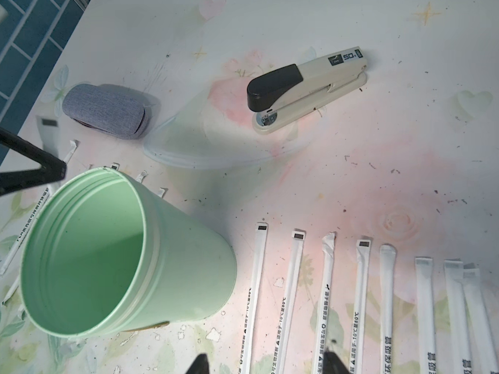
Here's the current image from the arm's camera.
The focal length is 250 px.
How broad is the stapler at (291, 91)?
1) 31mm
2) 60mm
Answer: 2) 60mm
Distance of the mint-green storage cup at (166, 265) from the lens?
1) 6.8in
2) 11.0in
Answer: 1) 6.8in
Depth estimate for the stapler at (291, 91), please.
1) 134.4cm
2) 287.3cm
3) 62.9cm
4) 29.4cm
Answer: 4) 29.4cm
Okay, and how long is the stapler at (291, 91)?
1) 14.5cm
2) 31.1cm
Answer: 1) 14.5cm
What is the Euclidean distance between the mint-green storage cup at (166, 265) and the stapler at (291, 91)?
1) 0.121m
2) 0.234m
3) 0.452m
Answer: 2) 0.234m
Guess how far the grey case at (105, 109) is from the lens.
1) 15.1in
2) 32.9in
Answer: 1) 15.1in
